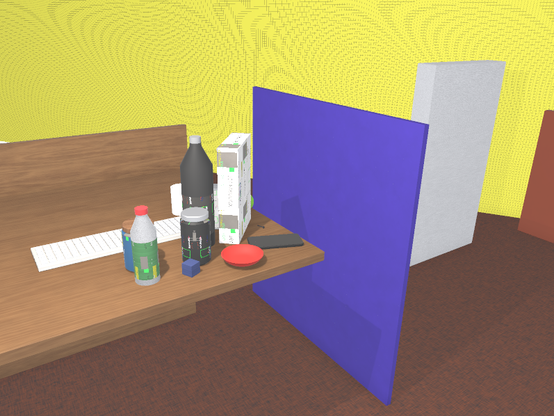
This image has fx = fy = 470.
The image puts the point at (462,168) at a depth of 2.77 meters.
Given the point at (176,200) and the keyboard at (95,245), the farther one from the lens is the point at (176,200).
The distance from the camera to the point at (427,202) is 2.68 meters.
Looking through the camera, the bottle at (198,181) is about 1.24 meters away.
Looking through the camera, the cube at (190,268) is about 1.16 meters away.
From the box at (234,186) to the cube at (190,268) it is 0.26 meters.
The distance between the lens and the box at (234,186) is 1.28 meters.
